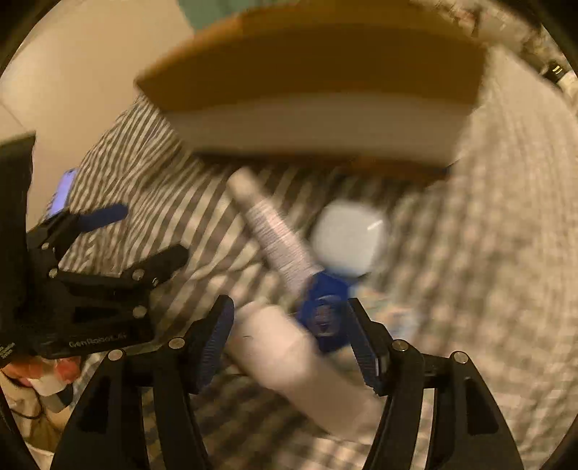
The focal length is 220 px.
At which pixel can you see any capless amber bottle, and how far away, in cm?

I can't spot any capless amber bottle.

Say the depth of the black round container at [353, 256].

I don't see any black round container in this image.

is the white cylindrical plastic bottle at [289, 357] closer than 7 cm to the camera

no

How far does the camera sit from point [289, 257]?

Looks like 15.6 cm.

